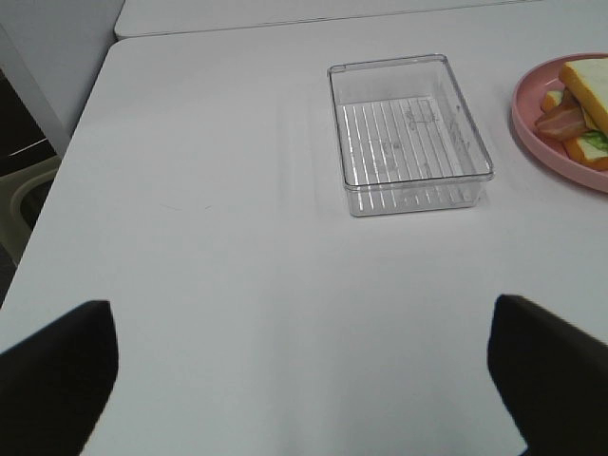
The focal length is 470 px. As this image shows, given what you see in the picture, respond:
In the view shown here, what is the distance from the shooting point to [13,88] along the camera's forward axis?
1.759 feet

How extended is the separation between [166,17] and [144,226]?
0.418 m

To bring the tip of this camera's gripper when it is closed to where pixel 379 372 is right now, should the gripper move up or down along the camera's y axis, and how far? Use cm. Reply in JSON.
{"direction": "down", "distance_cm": 9.4}

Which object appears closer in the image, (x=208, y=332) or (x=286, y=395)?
(x=286, y=395)

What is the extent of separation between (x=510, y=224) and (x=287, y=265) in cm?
20.9

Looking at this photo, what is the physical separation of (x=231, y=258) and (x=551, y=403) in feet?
1.170

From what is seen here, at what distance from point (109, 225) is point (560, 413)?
449 mm

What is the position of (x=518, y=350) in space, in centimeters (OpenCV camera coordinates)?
(4.9, 3.3, 10.8)

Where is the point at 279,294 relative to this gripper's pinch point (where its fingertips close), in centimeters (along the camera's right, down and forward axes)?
(-1.9, 4.4, 28.5)

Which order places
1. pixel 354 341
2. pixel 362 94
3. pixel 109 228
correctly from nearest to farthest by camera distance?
pixel 354 341
pixel 109 228
pixel 362 94

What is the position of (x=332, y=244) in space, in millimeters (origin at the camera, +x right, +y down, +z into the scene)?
(29, 35, 436)

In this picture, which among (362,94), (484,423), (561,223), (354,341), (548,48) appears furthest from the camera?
(548,48)

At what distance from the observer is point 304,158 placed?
0.512 meters

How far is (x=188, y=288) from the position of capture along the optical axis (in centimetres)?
41.6

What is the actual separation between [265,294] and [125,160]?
24.6 cm

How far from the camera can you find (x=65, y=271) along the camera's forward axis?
439 millimetres

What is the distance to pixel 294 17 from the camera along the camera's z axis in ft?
2.317

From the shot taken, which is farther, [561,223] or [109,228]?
[109,228]

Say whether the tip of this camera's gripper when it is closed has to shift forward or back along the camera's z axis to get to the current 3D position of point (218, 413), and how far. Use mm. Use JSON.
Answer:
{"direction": "forward", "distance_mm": 225}

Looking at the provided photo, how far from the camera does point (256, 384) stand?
0.357m

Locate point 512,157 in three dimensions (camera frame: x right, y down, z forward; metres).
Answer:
(0.218, -0.052, 0.489)

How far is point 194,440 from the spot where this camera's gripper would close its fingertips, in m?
0.264

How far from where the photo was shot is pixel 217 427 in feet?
1.112

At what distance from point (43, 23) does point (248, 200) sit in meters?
0.327

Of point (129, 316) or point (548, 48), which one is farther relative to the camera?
point (548, 48)

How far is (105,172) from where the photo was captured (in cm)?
52.1

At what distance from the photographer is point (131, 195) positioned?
19.50 inches
